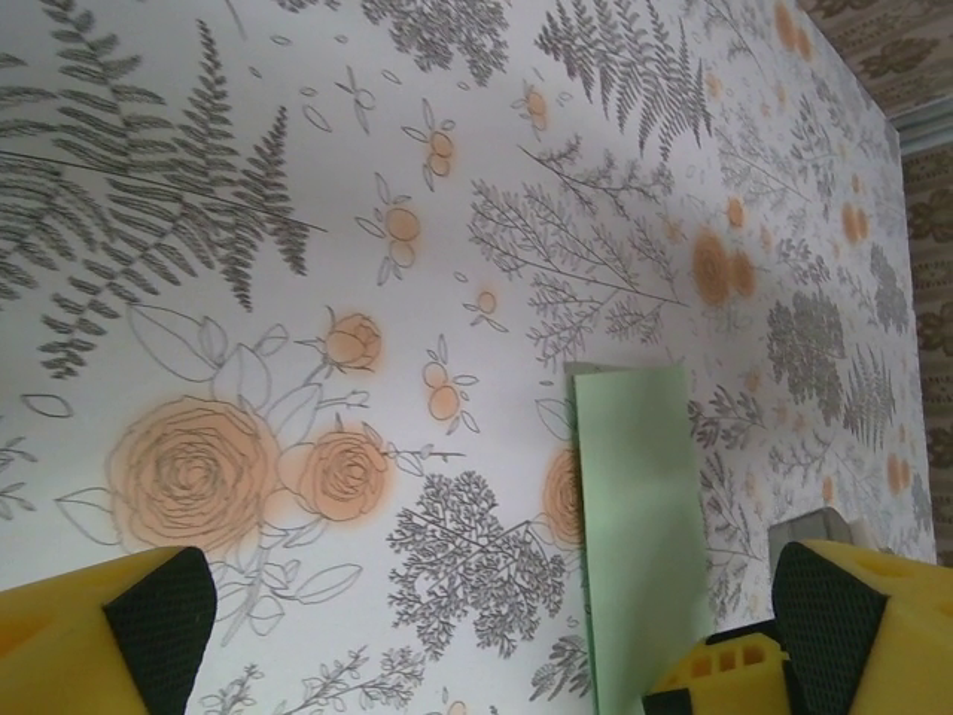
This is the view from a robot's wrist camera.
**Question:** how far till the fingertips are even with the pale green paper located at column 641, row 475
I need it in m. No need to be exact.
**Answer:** approximately 0.15 m

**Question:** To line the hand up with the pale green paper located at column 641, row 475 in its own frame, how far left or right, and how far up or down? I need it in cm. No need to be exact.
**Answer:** right by 7 cm / down by 9 cm

